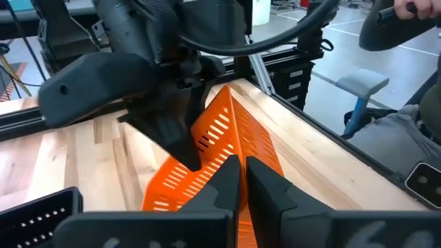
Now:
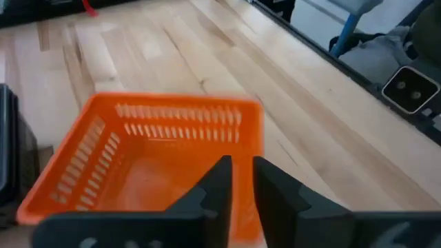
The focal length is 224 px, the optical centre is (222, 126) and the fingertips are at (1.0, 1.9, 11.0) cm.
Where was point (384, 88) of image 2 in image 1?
[407, 181]
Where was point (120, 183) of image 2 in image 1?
out of view
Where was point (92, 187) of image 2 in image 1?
out of view
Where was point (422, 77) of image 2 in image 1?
[439, 173]
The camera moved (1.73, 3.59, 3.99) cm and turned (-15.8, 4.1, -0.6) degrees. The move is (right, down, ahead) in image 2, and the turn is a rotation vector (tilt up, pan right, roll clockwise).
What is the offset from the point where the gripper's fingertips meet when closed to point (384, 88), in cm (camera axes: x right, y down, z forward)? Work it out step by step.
Same point in image 1: (407, 181)
Lens distortion: small
Corrected for the turn = (407, 181) rotated by (15.8, -4.1, 0.6) degrees = (377, 119)
Disparity in y = 119 - 88 = 31 px
Pixels from centre = 119 - 126 = -7 px
Depth = (focal length * move down - pixels from centre * move ahead) / disparity = (224 * 3.59 - (-7) * 3.99) / 31 = (804.16 - (-27.93)) / 31 = 832.09 / 31 = 26.8 cm
Right of the camera ≈ 19.7 cm
Down from the camera ≈ -4.6 cm
From the fingertips = (right, down, depth) - fingertips = (19.7, -4.6, 26.8) - (1.0, 1.9, 11.0) = (18.7, -6.5, 15.8) cm
Would the fingertips close on that exact spot? no
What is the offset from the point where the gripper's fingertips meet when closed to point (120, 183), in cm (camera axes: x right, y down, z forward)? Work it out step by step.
Same point in image 1: out of view, so can't triangulate
Estimated depth ≈ 20.9 cm
Right of the camera = (x - centre x) * depth / focal length = (120 - 222) * 20.9 / 224 = -9.5 cm
Down from the camera = (y - centre y) * depth / focal length = (183 - 126) * 20.9 / 224 = 5.3 cm
From the fingertips = (right, down, depth) - fingertips = (-9.5, 5.3, 20.9) - (1.0, 1.9, 11.0) = (-10.5, 3.4, 9.9) cm
Would the fingertips close on that exact spot? no
